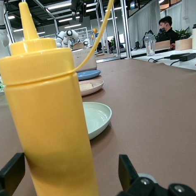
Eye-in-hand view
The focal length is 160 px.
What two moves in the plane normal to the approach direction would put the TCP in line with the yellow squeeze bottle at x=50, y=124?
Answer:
1 cm left and 5 cm up
